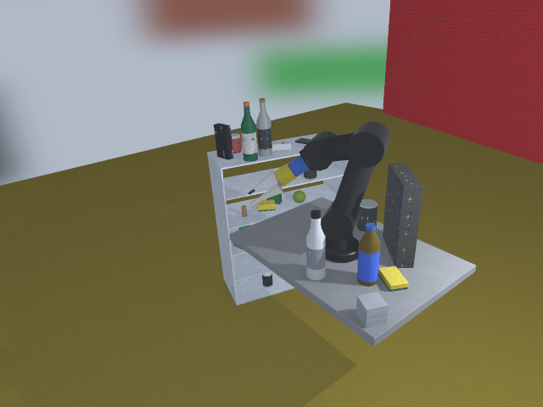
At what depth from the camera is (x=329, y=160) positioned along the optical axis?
1.33 m

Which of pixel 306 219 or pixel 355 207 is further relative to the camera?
pixel 306 219

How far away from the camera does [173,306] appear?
2409 millimetres

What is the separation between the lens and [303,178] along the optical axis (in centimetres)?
227.6

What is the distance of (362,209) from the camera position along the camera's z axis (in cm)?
147.2

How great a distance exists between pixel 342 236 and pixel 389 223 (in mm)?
187

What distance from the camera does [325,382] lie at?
1.86 meters

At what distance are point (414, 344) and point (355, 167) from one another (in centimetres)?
128.3

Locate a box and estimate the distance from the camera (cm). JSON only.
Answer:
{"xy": [402, 214], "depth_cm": 120.7}

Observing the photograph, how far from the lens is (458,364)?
1.91 meters

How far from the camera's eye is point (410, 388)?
1.81 m

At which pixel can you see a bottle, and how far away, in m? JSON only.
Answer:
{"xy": [316, 248], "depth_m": 1.209}

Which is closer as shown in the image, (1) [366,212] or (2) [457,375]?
(1) [366,212]

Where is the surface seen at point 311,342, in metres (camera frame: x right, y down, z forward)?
(0.214, 0.739, 2.086)

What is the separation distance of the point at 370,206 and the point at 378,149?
1.245 ft

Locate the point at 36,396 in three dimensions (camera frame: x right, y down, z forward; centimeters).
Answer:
(-112.3, 92.1, 187.7)

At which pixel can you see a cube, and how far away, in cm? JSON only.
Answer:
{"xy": [372, 309], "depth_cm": 103.8}

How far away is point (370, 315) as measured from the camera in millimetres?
1044

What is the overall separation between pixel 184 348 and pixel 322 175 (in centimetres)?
123.0

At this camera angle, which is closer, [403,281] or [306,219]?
[403,281]
